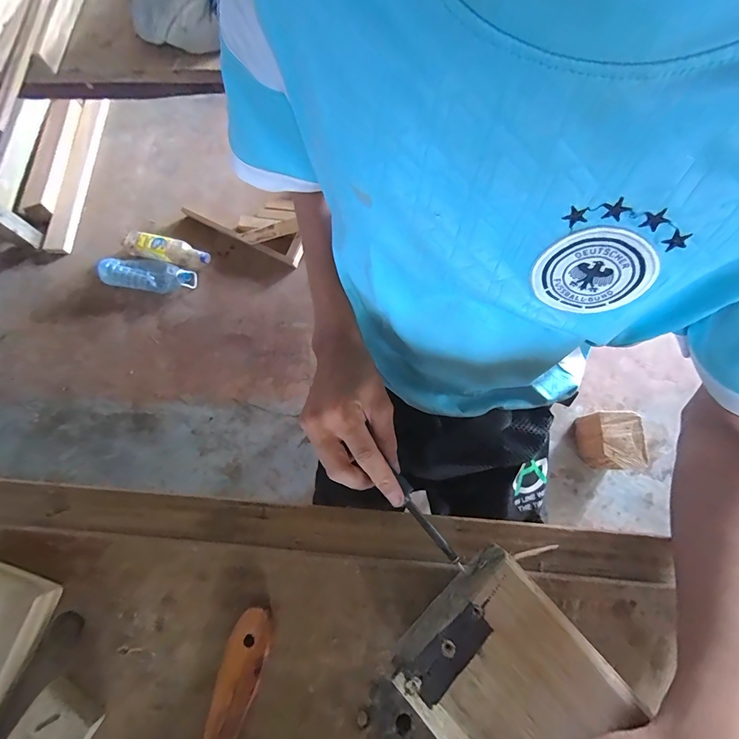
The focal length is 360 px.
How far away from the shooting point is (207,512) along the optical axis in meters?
0.29

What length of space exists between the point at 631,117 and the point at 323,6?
126 millimetres

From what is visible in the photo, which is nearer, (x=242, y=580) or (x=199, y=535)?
(x=242, y=580)

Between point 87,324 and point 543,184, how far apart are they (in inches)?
56.93

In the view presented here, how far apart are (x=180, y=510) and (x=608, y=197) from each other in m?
0.34

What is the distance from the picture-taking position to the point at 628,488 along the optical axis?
1.03 m

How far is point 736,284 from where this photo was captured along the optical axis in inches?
7.03

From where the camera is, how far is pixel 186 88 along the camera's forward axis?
674 mm

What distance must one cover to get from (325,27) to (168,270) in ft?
3.95

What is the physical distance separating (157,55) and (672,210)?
842mm

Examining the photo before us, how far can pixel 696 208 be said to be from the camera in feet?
0.47

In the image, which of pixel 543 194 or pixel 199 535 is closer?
pixel 543 194

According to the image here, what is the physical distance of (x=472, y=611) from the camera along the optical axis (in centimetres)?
21.1

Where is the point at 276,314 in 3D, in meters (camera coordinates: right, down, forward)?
(-0.292, -0.175, 1.132)

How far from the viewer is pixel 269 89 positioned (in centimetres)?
20.8

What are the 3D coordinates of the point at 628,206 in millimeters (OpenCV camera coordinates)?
(109, -69, 151)

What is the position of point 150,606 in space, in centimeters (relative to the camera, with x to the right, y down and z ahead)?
(-15.4, 16.7, 25.3)

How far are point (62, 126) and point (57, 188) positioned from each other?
23.0cm

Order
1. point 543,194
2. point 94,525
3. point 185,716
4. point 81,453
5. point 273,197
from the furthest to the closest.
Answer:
point 273,197 > point 81,453 > point 94,525 > point 185,716 > point 543,194

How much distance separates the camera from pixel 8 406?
1.12 meters

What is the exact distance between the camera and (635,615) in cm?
24.5

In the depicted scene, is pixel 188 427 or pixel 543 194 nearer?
pixel 543 194

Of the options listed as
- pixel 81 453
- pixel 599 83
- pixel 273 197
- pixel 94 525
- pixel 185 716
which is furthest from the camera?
pixel 273 197
